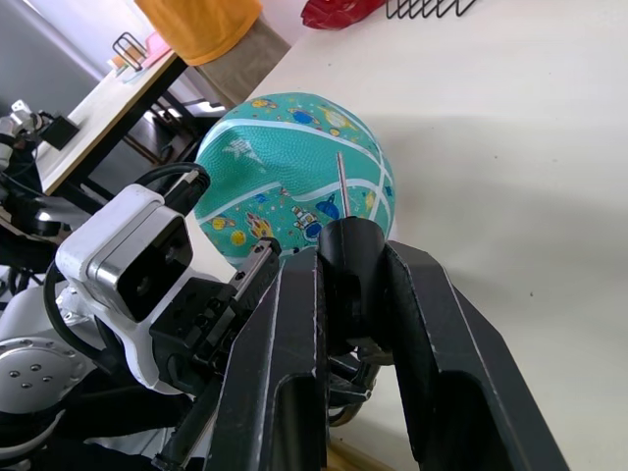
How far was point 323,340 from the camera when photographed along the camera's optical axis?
6.7 centimetres

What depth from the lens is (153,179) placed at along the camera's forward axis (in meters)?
0.191

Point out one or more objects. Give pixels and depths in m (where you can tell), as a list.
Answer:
- silver needle [342, 183]
- ball [294, 172]: 0.280 m

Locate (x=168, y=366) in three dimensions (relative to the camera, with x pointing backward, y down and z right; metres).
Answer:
(-0.184, 0.066, -0.070)

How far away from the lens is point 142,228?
16.0 cm

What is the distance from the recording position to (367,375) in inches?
5.83

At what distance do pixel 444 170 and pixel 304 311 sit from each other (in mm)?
327

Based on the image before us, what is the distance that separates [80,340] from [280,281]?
190 mm

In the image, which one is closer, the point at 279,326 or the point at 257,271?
the point at 279,326

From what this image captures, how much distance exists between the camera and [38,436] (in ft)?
0.905

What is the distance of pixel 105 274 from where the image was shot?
0.483ft

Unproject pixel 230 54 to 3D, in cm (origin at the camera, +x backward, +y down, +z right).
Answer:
(-109.7, -50.2, -23.9)

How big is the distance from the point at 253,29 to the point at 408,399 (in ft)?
3.888

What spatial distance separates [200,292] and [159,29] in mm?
1094

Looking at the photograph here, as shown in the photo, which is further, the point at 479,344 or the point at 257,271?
the point at 257,271

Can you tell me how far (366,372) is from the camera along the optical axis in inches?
5.84

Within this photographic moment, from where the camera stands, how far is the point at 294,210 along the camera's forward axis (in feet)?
1.075

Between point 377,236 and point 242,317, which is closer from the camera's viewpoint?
point 377,236
